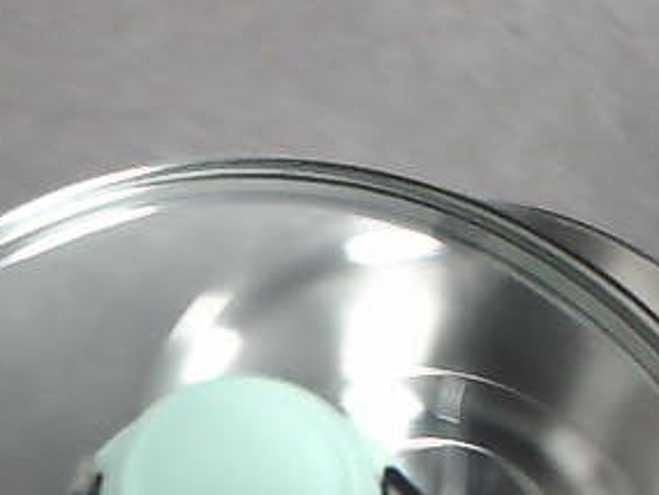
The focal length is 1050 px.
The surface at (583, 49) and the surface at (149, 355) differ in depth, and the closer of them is the surface at (149, 355).
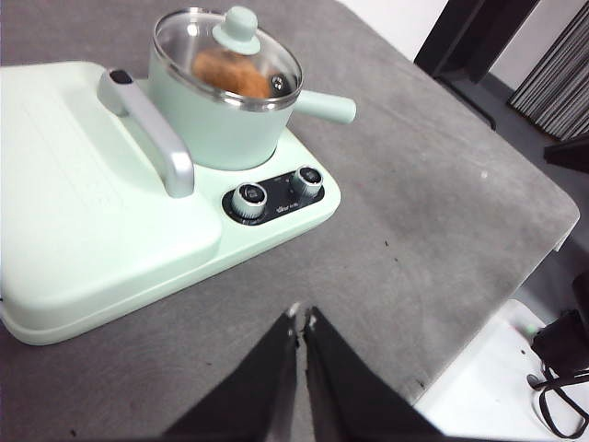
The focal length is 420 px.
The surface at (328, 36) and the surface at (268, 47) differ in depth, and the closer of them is the surface at (268, 47).
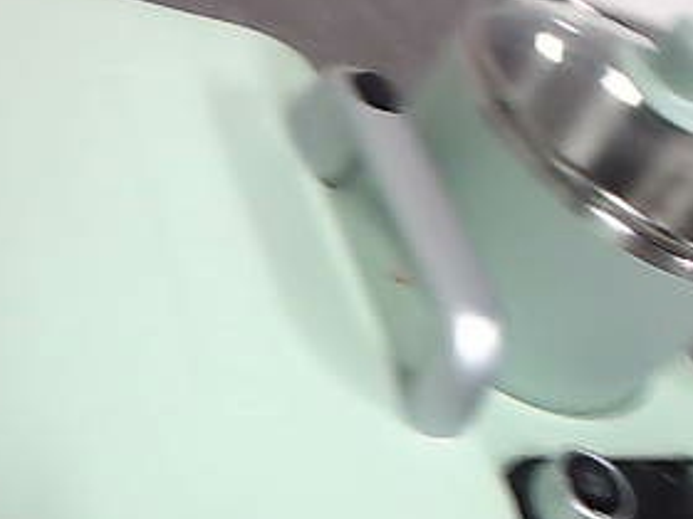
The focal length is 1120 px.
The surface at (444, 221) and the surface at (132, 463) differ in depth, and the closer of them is the surface at (132, 463).
